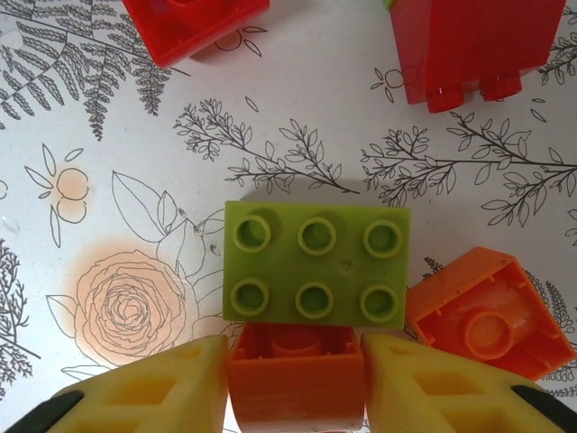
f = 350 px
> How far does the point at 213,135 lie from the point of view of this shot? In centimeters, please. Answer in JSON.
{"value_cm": 10.8}
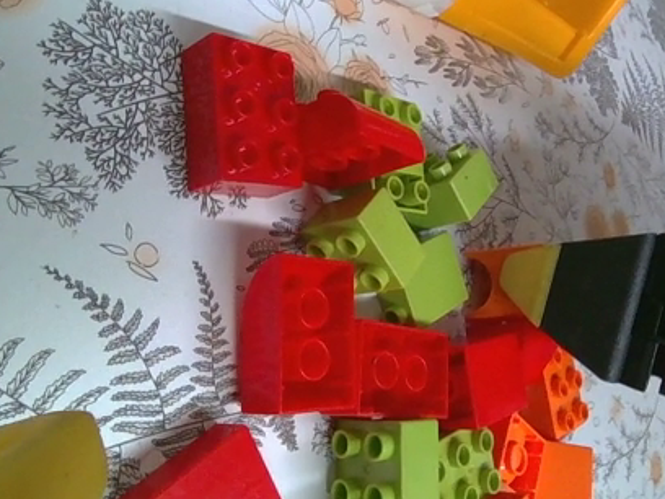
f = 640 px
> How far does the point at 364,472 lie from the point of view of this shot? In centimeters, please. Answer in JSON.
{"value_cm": 22.0}
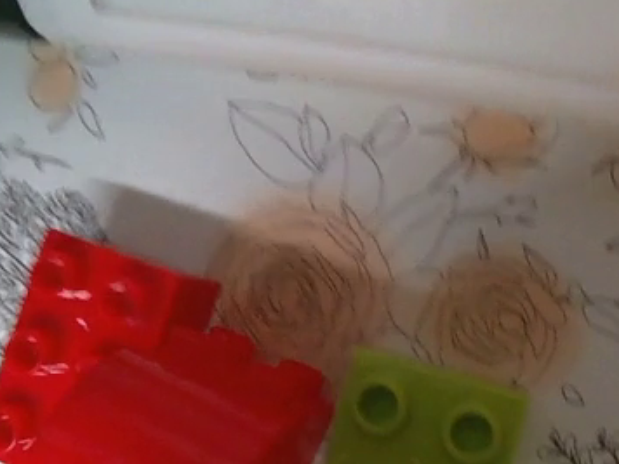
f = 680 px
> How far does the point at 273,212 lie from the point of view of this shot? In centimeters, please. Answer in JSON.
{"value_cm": 14.7}
